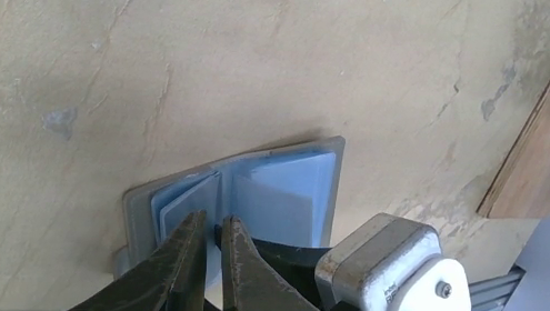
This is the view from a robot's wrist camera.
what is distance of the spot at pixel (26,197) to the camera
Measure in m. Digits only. 0.232
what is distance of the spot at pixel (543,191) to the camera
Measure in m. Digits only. 0.678
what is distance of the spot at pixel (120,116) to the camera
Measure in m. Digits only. 0.244
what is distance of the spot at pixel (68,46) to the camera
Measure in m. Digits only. 0.211
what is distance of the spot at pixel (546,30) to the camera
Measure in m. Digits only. 0.493
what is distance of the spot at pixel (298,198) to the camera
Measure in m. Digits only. 0.344
